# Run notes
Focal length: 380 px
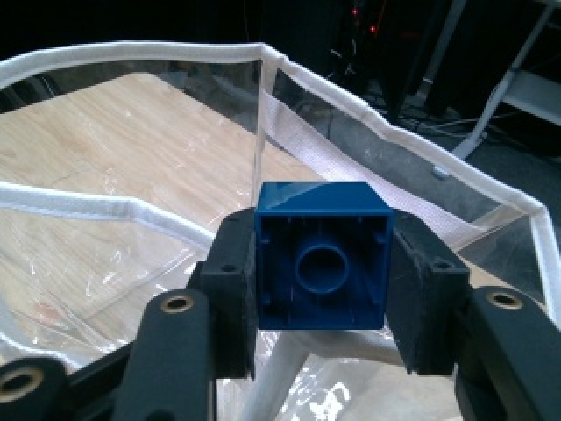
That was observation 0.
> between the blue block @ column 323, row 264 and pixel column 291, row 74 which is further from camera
pixel column 291, row 74
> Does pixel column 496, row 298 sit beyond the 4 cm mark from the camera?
Yes
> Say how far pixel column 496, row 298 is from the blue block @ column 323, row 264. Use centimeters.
3.8
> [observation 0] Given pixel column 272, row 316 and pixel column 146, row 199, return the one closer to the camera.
pixel column 272, row 316
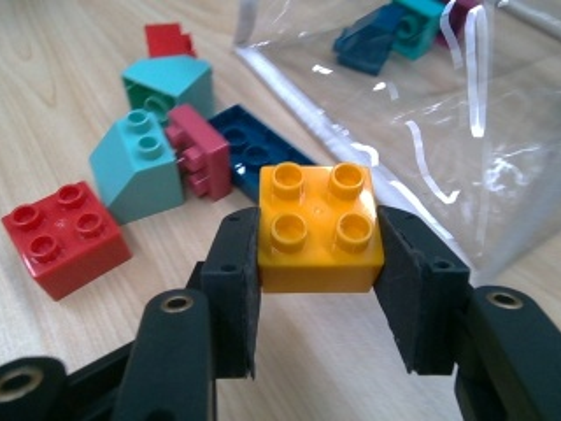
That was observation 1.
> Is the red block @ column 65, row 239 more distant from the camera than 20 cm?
No
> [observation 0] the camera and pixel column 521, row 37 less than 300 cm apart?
Yes
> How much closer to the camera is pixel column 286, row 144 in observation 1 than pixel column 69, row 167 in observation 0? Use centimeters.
25.5
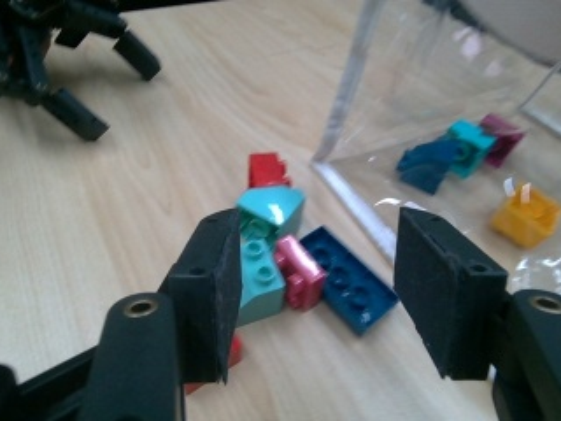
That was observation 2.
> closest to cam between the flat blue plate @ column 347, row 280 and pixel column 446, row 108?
flat blue plate @ column 347, row 280
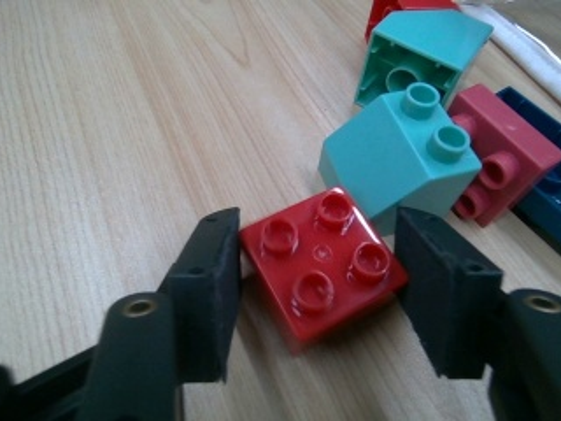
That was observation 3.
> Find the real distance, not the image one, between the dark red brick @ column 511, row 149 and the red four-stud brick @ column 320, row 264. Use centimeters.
6.0
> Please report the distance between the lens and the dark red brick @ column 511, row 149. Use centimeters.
10.0
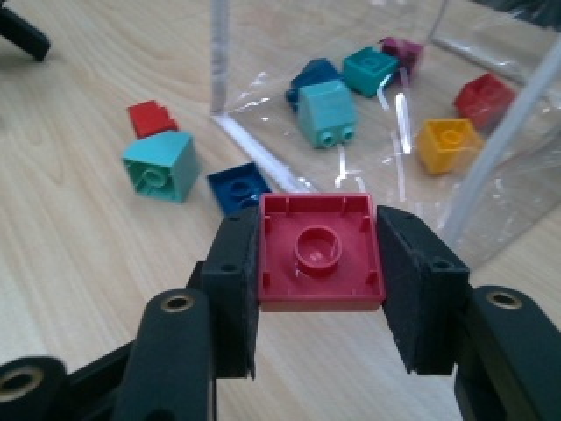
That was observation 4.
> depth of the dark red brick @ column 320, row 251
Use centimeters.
10.1
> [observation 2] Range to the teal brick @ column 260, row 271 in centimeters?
19.3
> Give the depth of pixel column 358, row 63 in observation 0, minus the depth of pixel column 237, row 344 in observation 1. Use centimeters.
185.8
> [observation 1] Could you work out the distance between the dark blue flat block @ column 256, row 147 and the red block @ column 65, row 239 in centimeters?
8.8
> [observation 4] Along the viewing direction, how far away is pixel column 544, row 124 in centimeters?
28.9
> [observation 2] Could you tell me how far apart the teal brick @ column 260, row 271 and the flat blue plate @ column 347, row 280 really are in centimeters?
5.5
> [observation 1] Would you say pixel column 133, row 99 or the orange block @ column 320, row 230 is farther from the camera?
pixel column 133, row 99
